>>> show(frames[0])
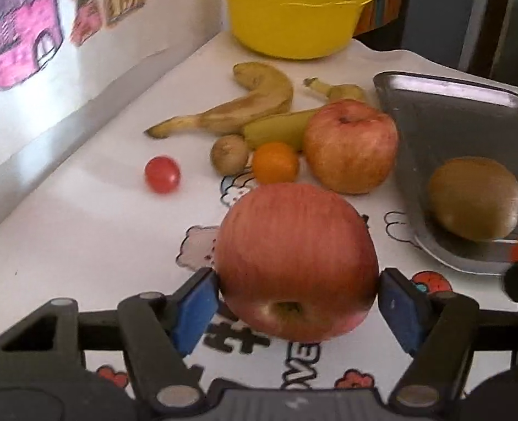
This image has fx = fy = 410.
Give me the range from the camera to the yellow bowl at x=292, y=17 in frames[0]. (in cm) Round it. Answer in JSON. {"result_cm": 43}
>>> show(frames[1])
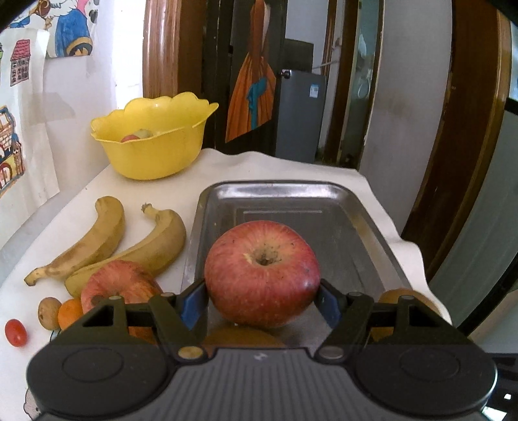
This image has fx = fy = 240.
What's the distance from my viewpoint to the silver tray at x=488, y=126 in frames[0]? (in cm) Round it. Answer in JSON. {"result_cm": 38}
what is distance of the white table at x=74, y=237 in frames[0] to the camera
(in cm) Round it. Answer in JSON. {"result_cm": 23}
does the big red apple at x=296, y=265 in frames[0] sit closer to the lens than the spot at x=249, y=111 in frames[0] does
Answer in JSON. {"result": true}
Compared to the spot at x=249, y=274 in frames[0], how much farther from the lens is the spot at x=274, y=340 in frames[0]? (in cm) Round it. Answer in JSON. {"result_cm": 5}
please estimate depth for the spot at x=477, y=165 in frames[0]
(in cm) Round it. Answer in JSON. {"result_cm": 23}
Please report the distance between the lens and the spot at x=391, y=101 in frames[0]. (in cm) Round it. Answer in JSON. {"result_cm": 41}
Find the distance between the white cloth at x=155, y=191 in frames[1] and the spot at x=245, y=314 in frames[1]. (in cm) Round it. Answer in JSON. {"result_cm": 28}
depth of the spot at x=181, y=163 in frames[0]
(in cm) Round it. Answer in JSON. {"result_cm": 30}
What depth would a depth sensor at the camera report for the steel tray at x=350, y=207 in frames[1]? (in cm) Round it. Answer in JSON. {"result_cm": 30}
